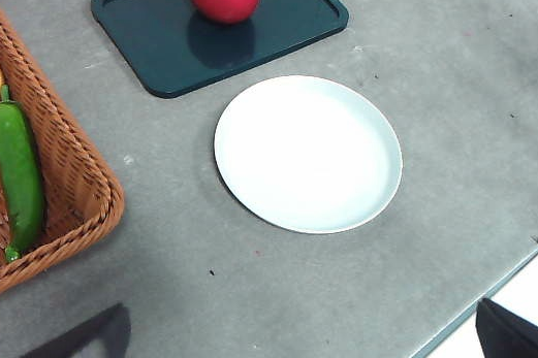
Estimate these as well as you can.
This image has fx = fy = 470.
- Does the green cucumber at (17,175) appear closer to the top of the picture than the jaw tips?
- yes
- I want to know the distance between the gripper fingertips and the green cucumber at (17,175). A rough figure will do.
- 13 inches
